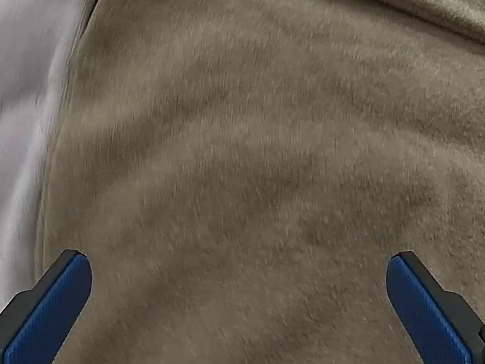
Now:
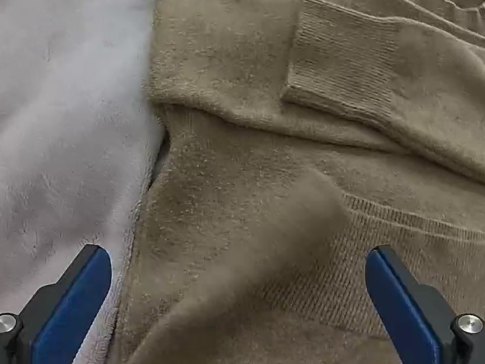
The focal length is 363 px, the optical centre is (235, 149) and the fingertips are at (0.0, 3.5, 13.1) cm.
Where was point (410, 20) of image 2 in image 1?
out of view
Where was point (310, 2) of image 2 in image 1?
out of view
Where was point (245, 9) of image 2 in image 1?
out of view
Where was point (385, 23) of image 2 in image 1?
out of view
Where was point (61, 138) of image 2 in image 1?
[10, 12]
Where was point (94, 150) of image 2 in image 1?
[36, 17]
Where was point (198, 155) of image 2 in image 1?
[125, 1]
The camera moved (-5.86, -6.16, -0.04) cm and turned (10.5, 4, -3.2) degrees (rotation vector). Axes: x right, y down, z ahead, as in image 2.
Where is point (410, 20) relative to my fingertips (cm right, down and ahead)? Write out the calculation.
Match in image 1: out of view, so can't triangulate
Estimated depth ≈ 25.4 cm
Right of the camera ≈ 14.0 cm
Down from the camera ≈ -10.4 cm
Offset = (right, down, depth) − fingertips = (14.0, -10.4, 25.4) − (0.0, 3.5, 13.1) = (14.0, -13.9, 12.3) cm
Between the fingers? no
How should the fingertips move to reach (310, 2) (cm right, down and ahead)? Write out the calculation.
Match in image 1: out of view, so can't triangulate
Estimated depth ≈ 25.0 cm
Right of the camera ≈ 5.5 cm
Down from the camera ≈ -11.0 cm
Offset = (right, down, depth) − fingertips = (5.5, -11.0, 25.0) − (0.0, 3.5, 13.1) = (5.5, -14.5, 11.9) cm
Between the fingers? no
